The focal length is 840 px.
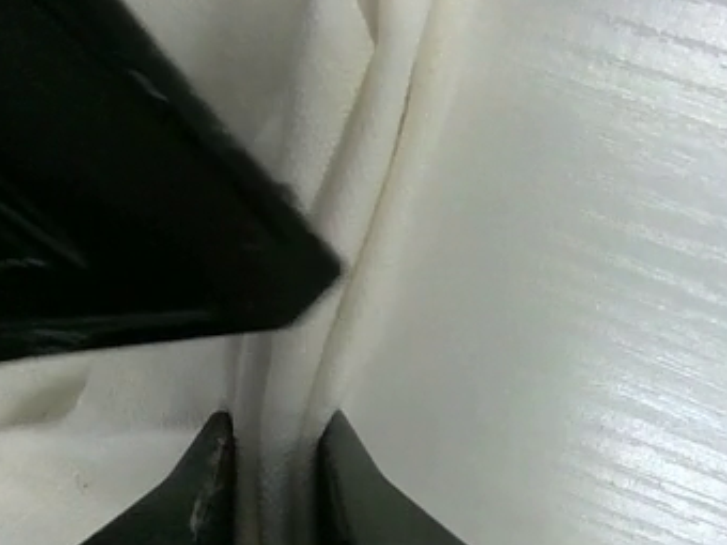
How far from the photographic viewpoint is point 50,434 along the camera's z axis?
15.9 centimetres

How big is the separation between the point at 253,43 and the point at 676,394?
0.090m

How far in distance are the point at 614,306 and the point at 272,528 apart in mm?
66

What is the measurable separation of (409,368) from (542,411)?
0.076ft

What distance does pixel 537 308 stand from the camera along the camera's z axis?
0.141 meters

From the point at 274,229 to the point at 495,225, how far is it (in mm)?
50

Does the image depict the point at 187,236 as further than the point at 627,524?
No

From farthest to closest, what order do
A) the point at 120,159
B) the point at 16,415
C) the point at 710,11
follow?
the point at 16,415
the point at 710,11
the point at 120,159

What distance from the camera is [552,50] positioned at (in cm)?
13.4

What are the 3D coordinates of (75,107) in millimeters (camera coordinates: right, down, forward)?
(-30, -17, 85)

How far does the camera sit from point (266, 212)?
0.100 m

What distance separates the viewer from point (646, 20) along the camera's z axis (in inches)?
5.15

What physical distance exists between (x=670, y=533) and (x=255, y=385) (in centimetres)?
7.4

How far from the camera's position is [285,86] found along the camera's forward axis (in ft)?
0.459

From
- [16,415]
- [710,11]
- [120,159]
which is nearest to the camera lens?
[120,159]

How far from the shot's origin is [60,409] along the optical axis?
158mm

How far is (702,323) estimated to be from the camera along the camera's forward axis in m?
0.137

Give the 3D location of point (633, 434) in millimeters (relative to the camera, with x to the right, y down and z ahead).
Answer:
(44, 27, 142)

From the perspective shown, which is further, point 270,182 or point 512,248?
point 512,248

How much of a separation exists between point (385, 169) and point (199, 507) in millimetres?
64

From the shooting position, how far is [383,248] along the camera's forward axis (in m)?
0.141

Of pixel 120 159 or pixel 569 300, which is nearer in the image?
pixel 120 159

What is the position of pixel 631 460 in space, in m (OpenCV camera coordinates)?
(0.044, 0.031, 0.142)
